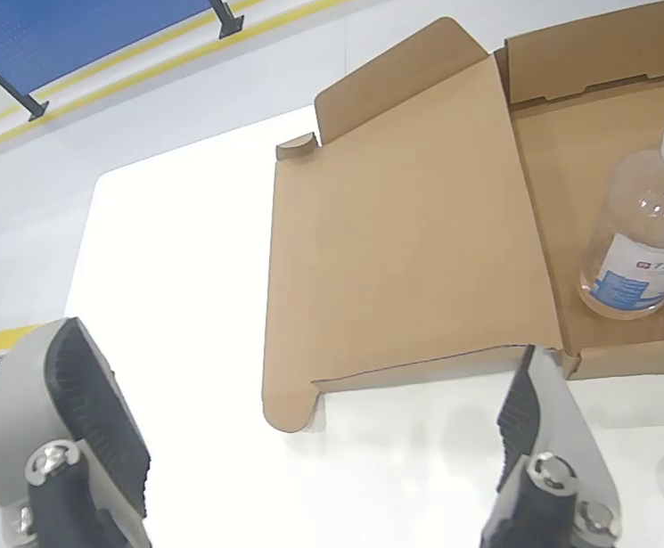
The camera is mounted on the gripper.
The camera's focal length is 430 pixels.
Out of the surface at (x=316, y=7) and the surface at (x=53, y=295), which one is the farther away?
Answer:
It would be the surface at (x=316, y=7).
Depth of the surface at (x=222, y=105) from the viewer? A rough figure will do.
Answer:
Somewhere near 2.1m.
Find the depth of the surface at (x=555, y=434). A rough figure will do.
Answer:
It's roughly 0.1m from the lens.
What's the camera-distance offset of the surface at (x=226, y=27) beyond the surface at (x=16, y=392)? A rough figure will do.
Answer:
Looks like 2.3m.
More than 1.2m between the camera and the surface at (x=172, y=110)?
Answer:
yes
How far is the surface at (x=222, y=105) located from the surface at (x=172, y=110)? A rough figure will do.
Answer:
0.3m
